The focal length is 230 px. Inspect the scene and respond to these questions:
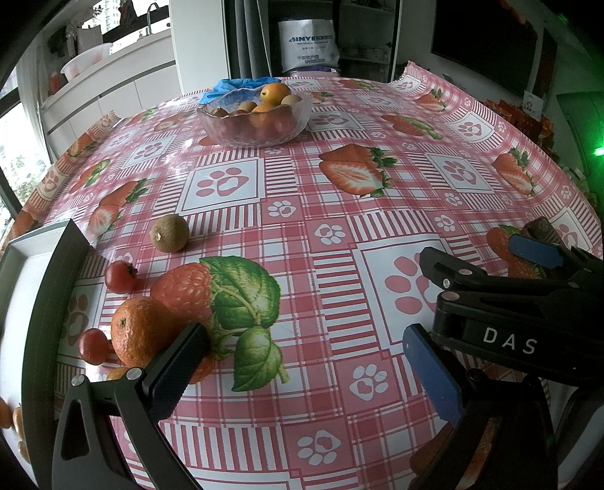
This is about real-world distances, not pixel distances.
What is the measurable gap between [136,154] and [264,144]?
209mm

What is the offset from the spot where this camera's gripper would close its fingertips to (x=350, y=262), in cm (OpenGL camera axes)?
(2.8, 3.2, -1.1)

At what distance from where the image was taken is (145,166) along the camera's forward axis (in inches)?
8.73

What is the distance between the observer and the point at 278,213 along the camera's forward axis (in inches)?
6.53

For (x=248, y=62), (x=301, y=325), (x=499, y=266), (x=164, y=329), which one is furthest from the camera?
(x=248, y=62)

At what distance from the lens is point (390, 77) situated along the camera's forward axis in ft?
4.212

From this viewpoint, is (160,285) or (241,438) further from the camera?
(160,285)

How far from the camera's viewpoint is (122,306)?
0.288 feet

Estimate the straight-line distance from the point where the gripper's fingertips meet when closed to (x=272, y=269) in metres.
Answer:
0.034

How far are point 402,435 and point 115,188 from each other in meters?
0.345

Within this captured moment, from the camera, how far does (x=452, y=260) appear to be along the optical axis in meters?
0.105

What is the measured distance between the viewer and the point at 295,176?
0.194 metres

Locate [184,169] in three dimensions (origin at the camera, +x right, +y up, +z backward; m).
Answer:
(-0.128, 0.094, -0.210)

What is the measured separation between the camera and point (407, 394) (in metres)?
0.094

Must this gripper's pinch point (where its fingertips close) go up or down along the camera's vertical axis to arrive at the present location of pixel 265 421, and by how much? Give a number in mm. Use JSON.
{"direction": "down", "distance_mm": 42}

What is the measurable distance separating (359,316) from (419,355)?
0.042 metres

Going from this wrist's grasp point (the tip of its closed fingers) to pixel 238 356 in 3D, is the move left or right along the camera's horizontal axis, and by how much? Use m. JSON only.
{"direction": "left", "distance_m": 0.033}

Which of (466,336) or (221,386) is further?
(221,386)

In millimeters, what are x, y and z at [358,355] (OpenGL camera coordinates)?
(27, -49, -108)

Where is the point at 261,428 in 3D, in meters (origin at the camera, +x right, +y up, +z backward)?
(-0.020, -0.080, -0.086)

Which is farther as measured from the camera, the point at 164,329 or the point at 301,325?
the point at 301,325

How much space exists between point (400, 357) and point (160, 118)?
21.17 inches

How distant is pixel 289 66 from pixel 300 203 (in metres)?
1.251

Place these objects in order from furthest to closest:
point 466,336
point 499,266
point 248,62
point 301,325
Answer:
point 248,62
point 499,266
point 301,325
point 466,336

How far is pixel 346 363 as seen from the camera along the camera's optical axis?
0.106 meters

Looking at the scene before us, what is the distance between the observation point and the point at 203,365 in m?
0.103

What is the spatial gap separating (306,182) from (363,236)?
7.1 centimetres
